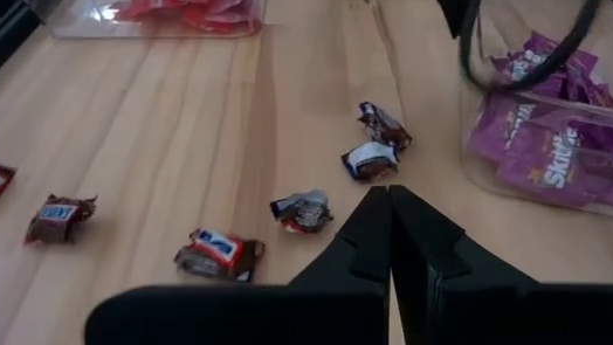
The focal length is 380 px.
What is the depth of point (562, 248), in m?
0.26
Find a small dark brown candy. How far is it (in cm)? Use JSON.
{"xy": [66, 211], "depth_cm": 23.8}
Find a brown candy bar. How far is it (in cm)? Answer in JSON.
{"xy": [372, 159], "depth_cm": 29.2}
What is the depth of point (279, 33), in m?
0.43
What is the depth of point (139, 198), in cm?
27.5
